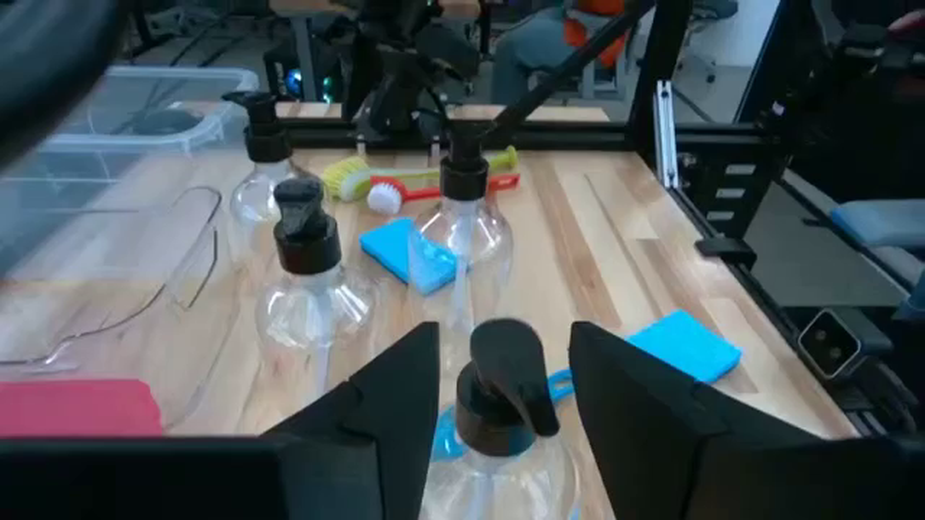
- remaining stroke from the gripper tips to the blue sponge @ (675, 338): 24.5 centimetres
- lateral correction for the blue sponge @ (675, 338): right
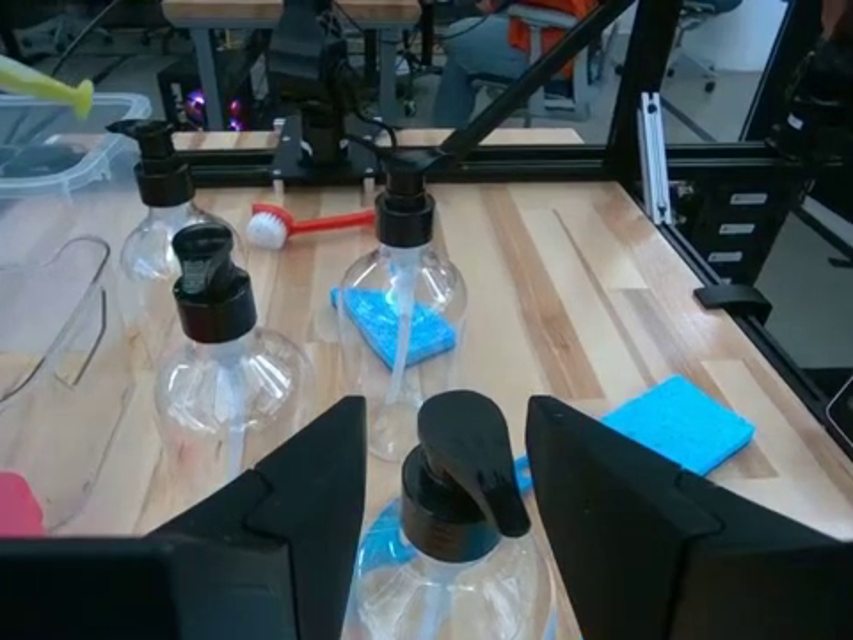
- remaining stroke from the gripper tips to the blue sponge @ (672, 418): 23.7 centimetres
- lateral correction for the blue sponge @ (672, 418): right
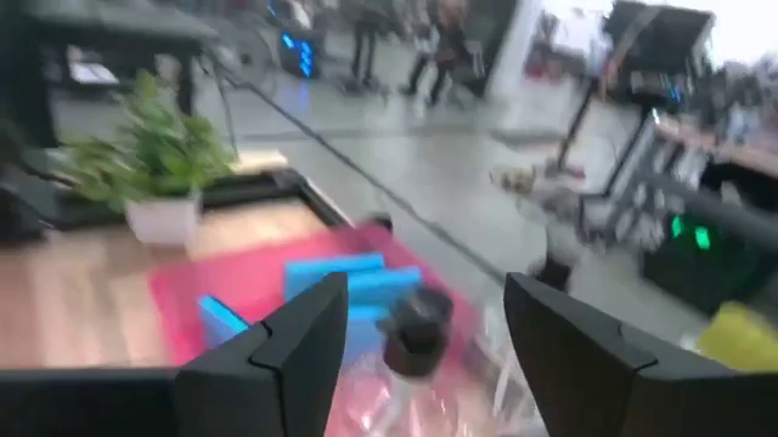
- remaining stroke from the gripper tips to the bright-blue sponge @ (304, 272): 25.1 centimetres
- lateral correction for the bright-blue sponge @ (304, 272): left
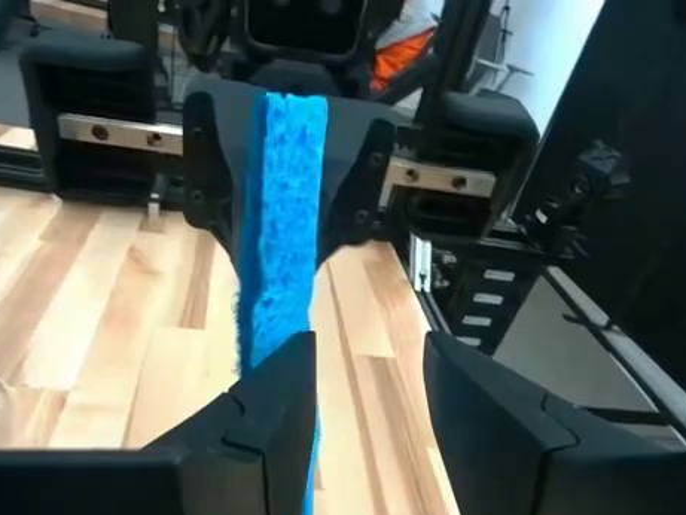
- remaining stroke from the gripper tips to the blue brush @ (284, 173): 1.3 centimetres
- lateral correction for the blue brush: left
